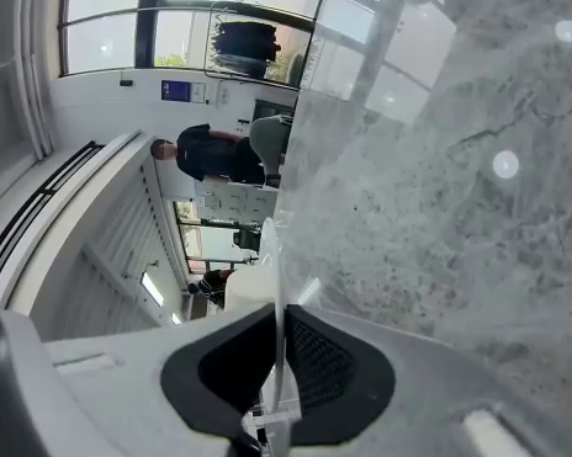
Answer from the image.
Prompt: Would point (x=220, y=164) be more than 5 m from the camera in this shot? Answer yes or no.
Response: no

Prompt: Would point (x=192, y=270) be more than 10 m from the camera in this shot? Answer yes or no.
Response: no

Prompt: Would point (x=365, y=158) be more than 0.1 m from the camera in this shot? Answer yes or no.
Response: yes

